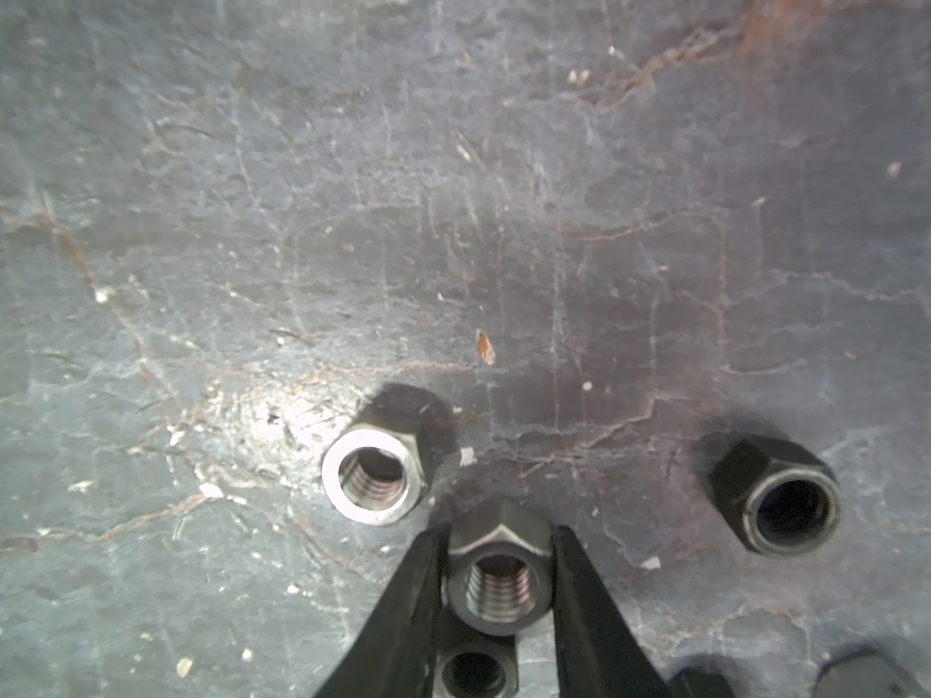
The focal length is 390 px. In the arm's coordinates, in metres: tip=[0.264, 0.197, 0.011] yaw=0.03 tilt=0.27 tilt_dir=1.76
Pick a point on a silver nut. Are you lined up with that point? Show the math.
Silver nut: pixel (501, 583)
Spot straight below the gripper: (492, 557)
Error right in the image ~ 0.002 m
Error up in the image ~ -0.003 m
Image right, in the arm's axes = (cos(yaw), sin(yaw)) = (cos(0.03), sin(0.03)) = (1.000, 0.030)
Image up, in the arm's axes = (-sin(yaw), cos(yaw)) = (-0.030, 1.000)
Move = error right * image right + error up * image up = 0.002 * (1.000, 0.030) + (-0.003) * (-0.030, 1.000) = (0.002, -0.003) m
New position = tip + move = (0.264, 0.197) + (0.002, -0.003) = (0.266, 0.194) m
Distance to move = sqrt(0.002**2 + (-0.003)**2) = 0.004 m
Lined up (within 0.02 m)? 0.004 < 0.02, so yes
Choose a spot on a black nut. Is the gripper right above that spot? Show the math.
Black nut: pixel (775, 495)
Spot straight below the gripper: (492, 557)
Error right in the image ~ 0.063 m
Error up in the image ~ 0.018 m
Image right, in the arm's axes = (cos(yaw), sin(yaw)) = (cos(0.03), sin(0.03)) = (1.000, 0.030)
Image up, in the arm's axes = (-sin(yaw), cos(yaw)) = (-0.030, 1.000)
Move = error right * image right + error up * image up = 0.063 * (1.000, 0.030) + 0.018 * (-0.030, 1.000) = (0.062, 0.020) m
New position = tip + move = (0.264, 0.197) + (0.062, 0.020) = (0.326, 0.217) m
Distance to move = sqrt(0.062**2 + 0.020**2) = 0.065 m
Lined up (within 0.02 m)? 0.065 >= 0.02, so no
